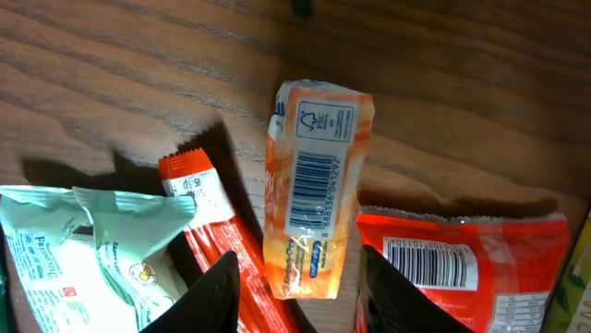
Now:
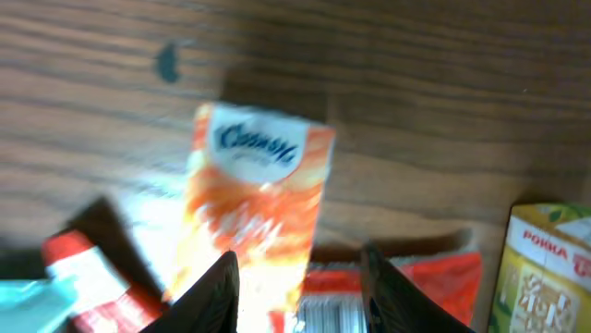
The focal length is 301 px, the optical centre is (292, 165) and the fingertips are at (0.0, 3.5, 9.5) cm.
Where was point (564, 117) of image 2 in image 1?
out of view
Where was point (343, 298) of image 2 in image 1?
[437, 246]
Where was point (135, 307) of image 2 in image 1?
[239, 233]
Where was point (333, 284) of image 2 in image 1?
[425, 233]
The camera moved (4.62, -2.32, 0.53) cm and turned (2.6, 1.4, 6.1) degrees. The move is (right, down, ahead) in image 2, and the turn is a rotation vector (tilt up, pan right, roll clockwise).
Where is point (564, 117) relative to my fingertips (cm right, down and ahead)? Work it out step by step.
Match in image 1: out of view, so can't triangulate
Depth by eye ≈ 15.3 cm
Right of the camera ≈ 14.0 cm
Down from the camera ≈ -2.5 cm
From the fingertips = (right, down, depth) - fingertips = (14.0, -2.5, 15.3) - (0.0, 3.5, 9.5) = (14.0, -6.0, 5.8) cm
Between the fingers? no
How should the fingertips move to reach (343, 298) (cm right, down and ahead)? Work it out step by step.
Match in image 1: (437, 246)
Lens distortion: small
Corrected for the turn = (437, 246) rotated by (-2.6, -1.4, -6.1) degrees = (438, 244)
Shift in x = 438 - 343 = 95 px
Pixels from centre = 438 - 292 = 146 px
Depth = (focal length · move right - pixels from centre · move ahead) / shift = (301 · 4.62 - 146 · 0.53) / 95 = (1390.62 - 77.38) / 95 = 1313.24 / 95 = 13.8 cm
Right of the camera = (x - centre x) · depth / focal length = (343 - 292) · 13.8 / 301 = 2.3 cm
Down from the camera = (y - centre y) · depth / focal length = (298 - 165) · 13.8 / 301 = 6.1 cm
From the fingertips = (right, down, depth) - fingertips = (2.3, 6.1, 13.8) - (0.0, 3.5, 9.5) = (2.3, 2.6, 4.3) cm
Between the fingers? no
